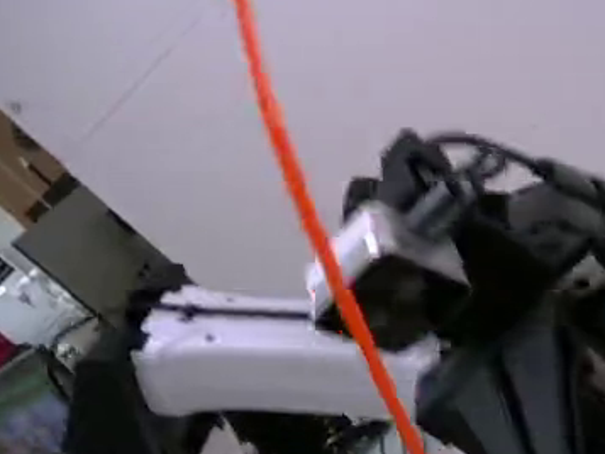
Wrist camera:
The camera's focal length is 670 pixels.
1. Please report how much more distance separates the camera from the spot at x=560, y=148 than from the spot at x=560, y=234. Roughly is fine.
Just about 64 cm.
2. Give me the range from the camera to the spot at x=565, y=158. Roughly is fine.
Somewhere near 86 cm.
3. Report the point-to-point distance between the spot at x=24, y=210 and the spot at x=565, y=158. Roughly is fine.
It comes to 264 cm.
